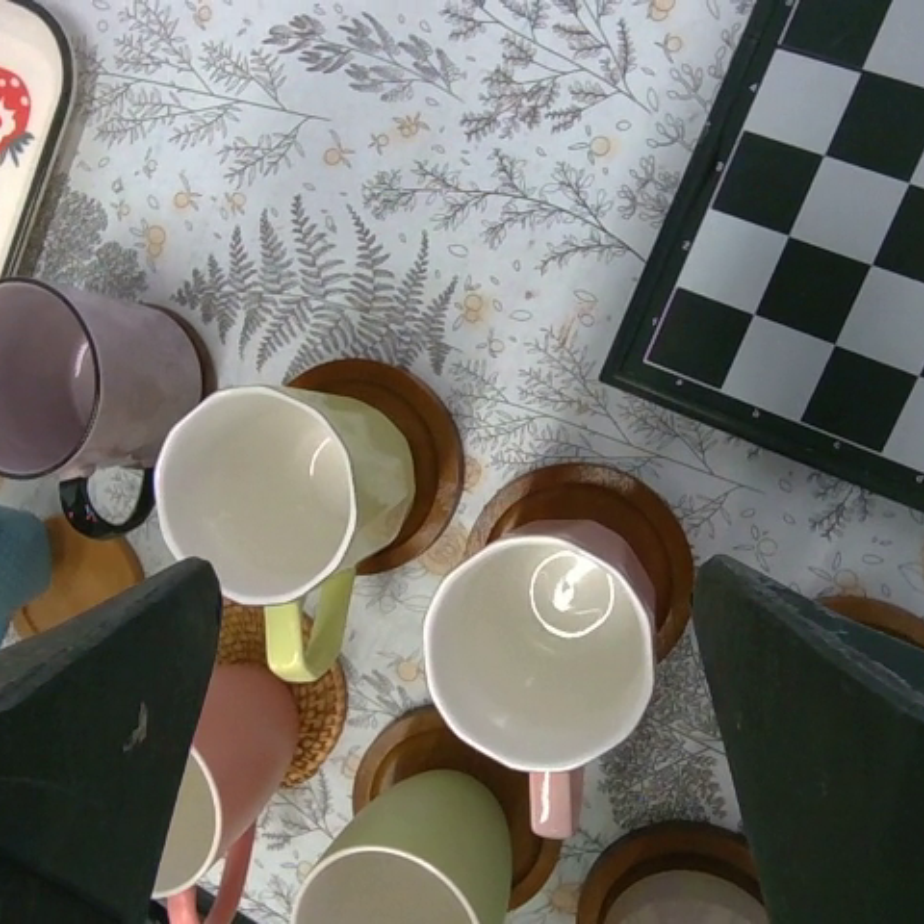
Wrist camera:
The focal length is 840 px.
Which sits nearest the claw tips: the green cup at <409, 836> or the purple mug at <64, 351>? Return JSON. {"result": "green cup"}
Tell the distance of the fingers tips to the yellow mug at <285, 462>. Use mm. Return JSON. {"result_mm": 243}
Which way is the pink-handled cup at <539, 659> from the fingertips, left or right, and how far (mm)? Return JSON. Positive means right. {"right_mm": 34}
How far into the scene is the pink-handled cup at <539, 659>, counting from the camera (mm)? Return JSON. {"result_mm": 347}
